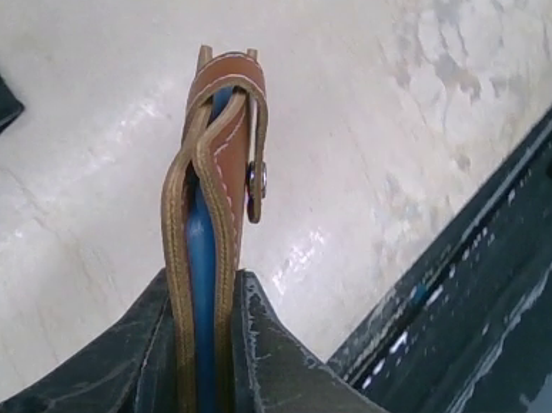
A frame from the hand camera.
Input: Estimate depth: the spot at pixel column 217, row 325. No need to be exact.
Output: 0.11 meters.
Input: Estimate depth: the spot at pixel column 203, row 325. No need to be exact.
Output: 0.11 meters.
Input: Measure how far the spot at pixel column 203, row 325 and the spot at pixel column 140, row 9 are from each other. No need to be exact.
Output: 0.32 meters.
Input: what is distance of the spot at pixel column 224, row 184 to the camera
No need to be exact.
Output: 0.12 meters.
